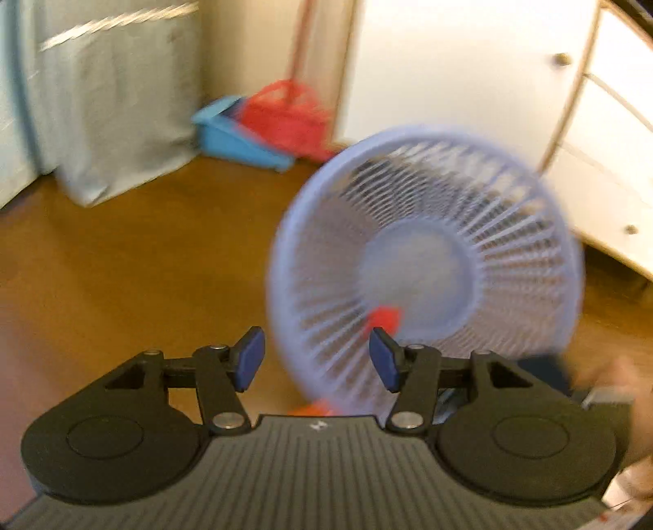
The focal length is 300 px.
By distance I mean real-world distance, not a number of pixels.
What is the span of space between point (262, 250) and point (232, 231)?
73 millimetres

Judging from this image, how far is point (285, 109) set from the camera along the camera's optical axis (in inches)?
23.90

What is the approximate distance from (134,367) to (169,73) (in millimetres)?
627

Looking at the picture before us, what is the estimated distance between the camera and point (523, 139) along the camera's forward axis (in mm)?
391

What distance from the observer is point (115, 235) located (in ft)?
1.531

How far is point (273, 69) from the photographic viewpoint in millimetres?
627

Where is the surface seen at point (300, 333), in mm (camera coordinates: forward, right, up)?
(234, -21, -46)

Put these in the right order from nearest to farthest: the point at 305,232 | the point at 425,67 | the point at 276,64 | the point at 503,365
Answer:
the point at 503,365 < the point at 305,232 < the point at 425,67 < the point at 276,64

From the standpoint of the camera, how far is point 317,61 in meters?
0.610

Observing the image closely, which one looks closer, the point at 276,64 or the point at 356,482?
the point at 356,482

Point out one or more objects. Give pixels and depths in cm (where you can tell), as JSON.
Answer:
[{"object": "blue dustpan", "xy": [236, 133], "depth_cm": 61.2}, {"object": "basket", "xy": [416, 264]}, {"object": "red scrap", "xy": [385, 318]}]

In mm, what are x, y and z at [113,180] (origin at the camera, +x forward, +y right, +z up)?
(522, -466, 205)

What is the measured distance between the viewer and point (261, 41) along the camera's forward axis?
1.883 feet

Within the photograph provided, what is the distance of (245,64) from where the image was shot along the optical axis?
0.627m

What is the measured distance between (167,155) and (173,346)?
45.6 centimetres

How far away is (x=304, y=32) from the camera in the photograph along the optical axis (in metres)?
0.548

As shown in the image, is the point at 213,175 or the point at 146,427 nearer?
the point at 146,427

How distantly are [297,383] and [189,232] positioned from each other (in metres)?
0.327
